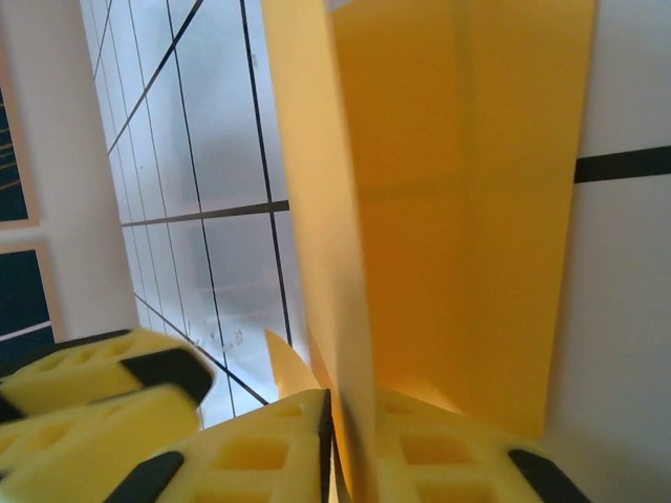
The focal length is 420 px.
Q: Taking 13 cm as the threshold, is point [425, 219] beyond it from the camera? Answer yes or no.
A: no
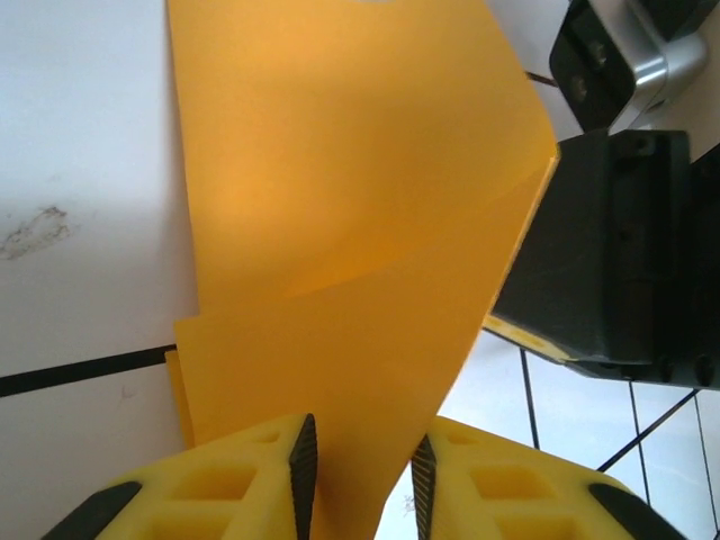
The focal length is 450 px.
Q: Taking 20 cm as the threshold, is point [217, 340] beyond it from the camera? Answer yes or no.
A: no
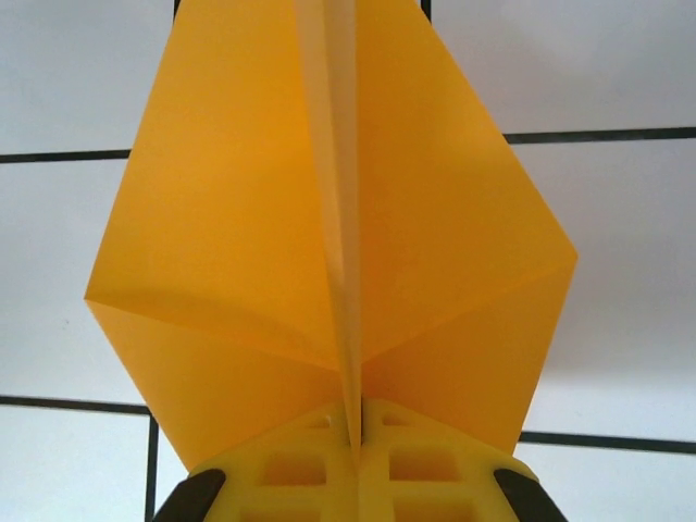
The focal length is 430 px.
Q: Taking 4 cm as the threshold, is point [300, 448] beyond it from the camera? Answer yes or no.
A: yes
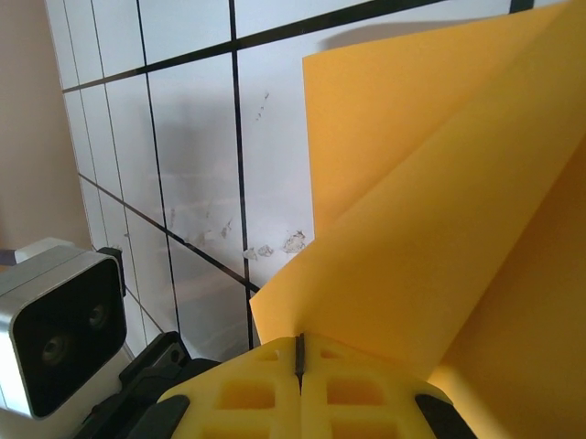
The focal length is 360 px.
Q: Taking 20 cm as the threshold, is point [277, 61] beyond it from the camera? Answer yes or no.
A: no
